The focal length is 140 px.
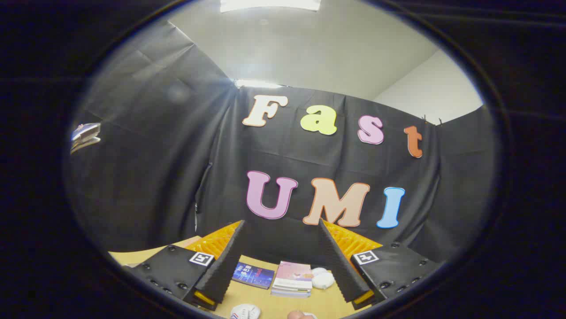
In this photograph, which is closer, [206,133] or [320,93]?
[206,133]

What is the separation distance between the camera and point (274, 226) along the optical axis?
82.5cm

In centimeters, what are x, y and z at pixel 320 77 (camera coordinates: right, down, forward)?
(57.9, -173.0, 201.2)

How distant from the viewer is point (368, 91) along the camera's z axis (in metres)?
2.128

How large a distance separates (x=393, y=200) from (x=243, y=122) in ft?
4.147

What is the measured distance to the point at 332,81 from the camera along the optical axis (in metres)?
2.081

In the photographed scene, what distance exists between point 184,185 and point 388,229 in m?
1.395

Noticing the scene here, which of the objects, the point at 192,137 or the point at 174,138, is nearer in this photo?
the point at 174,138

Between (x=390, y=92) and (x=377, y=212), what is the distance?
2.470 meters

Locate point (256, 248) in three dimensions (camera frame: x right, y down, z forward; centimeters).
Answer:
(-20.2, 63.5, 79.8)

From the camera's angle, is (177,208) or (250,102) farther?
(250,102)

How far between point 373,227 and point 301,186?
579 mm

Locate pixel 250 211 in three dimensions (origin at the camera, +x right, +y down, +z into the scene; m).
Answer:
(-0.239, 0.342, 0.872)

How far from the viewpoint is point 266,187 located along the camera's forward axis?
89.9cm

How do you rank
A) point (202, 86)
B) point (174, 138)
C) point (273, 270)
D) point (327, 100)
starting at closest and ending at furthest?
point (273, 270), point (174, 138), point (202, 86), point (327, 100)

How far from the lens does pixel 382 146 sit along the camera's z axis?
841mm

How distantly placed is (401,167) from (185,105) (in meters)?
1.508

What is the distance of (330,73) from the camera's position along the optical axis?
187.7 cm

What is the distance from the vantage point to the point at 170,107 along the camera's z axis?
569 millimetres

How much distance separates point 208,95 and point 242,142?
493mm

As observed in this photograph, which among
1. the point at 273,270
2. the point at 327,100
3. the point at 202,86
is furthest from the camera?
the point at 327,100

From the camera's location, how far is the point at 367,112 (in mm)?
919

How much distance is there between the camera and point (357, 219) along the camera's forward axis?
763 mm
